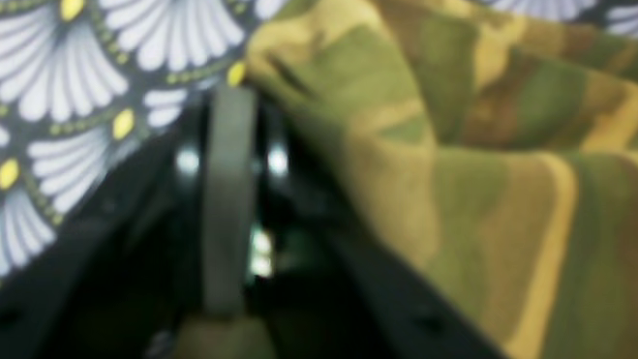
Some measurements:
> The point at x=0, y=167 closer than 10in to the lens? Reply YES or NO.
YES.
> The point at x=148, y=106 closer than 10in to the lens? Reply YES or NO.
YES.
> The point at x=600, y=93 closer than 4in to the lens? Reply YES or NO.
NO.
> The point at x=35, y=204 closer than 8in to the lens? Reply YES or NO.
YES.
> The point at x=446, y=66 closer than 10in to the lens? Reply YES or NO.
YES.
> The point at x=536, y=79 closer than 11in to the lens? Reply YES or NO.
YES.
